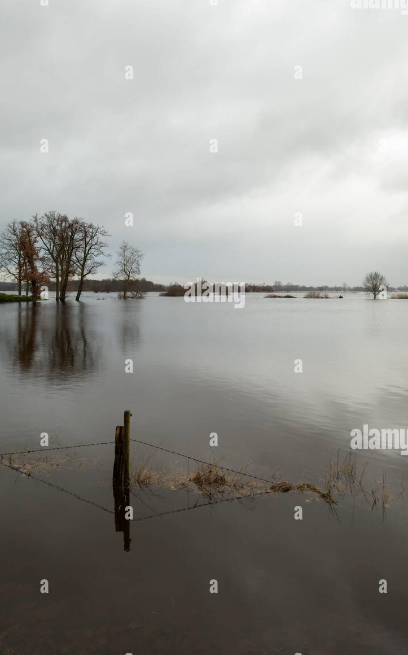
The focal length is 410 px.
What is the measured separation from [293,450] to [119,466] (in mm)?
4730

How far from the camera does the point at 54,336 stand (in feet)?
102

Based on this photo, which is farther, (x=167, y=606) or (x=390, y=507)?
(x=390, y=507)

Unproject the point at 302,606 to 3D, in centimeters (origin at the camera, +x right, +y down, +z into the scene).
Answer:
(132, 375, 556)

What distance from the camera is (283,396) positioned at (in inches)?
643

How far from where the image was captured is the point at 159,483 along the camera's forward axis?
8.93m

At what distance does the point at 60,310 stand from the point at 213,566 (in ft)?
178

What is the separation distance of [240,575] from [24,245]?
69.1m

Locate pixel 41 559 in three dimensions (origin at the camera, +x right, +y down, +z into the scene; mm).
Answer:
(-2453, 3514, 6349)

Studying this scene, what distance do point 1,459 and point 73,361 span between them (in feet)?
43.5

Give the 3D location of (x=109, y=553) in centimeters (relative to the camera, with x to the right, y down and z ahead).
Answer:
(-148, 357, 660)

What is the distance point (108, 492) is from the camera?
8.50m

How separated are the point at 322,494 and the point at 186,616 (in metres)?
4.11

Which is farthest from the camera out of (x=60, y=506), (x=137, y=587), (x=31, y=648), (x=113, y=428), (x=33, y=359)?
(x=33, y=359)

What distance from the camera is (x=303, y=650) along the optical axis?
193 inches

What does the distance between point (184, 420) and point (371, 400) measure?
7.48m

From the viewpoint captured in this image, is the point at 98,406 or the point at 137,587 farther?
the point at 98,406

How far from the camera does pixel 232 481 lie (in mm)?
9035

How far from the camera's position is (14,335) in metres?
31.0

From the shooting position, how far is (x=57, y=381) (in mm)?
18121

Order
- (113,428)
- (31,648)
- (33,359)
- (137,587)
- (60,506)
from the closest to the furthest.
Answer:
(31,648)
(137,587)
(60,506)
(113,428)
(33,359)

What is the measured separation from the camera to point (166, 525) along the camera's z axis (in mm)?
7421

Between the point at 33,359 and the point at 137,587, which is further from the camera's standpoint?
the point at 33,359
